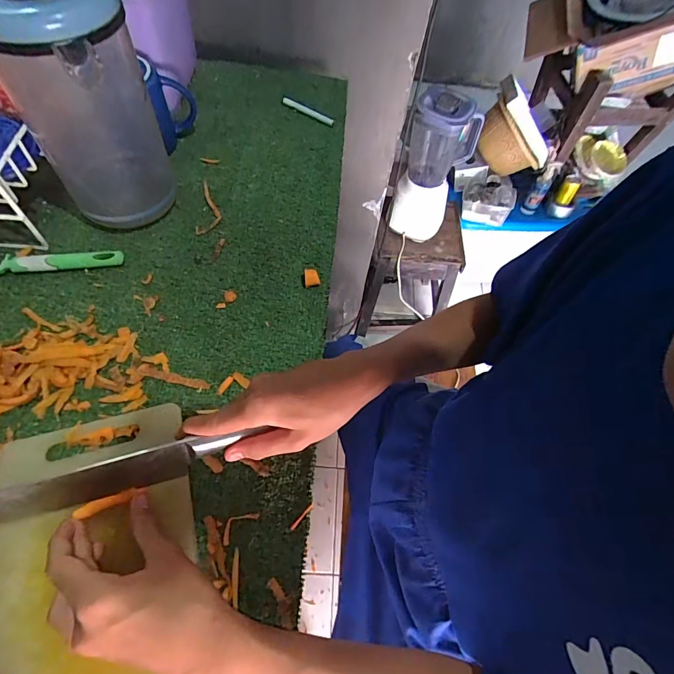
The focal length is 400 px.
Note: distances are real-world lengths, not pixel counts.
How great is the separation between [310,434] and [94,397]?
0.700ft

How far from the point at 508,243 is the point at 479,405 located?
149.0 centimetres

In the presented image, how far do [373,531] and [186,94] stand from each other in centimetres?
63.6

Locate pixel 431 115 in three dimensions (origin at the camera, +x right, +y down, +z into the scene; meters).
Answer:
(0.218, -0.512, 0.934)

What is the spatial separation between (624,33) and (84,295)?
4.424 ft

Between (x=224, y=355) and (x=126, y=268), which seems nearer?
(x=224, y=355)

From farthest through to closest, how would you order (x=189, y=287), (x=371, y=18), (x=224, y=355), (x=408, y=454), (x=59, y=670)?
(x=371, y=18) → (x=408, y=454) → (x=189, y=287) → (x=224, y=355) → (x=59, y=670)

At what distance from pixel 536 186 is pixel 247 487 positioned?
4.671ft

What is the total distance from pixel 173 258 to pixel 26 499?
27.8 cm

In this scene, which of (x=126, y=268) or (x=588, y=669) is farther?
(x=126, y=268)

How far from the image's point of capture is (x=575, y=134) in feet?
4.077

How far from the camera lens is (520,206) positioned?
4.725 ft

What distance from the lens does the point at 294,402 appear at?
0.993 feet

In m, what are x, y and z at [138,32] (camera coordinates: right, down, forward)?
(-0.246, -0.377, 0.500)

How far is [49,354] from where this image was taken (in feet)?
1.226

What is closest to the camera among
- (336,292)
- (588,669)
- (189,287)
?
(588,669)

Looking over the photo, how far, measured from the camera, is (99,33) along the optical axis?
12.68 inches

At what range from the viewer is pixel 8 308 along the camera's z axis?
423mm

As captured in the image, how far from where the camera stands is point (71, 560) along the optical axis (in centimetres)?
26.0

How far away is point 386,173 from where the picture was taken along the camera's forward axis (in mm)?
937

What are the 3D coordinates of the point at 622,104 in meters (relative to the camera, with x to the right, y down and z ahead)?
(0.875, -0.712, 1.238)

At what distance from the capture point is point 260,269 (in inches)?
18.48

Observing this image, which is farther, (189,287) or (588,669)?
(189,287)
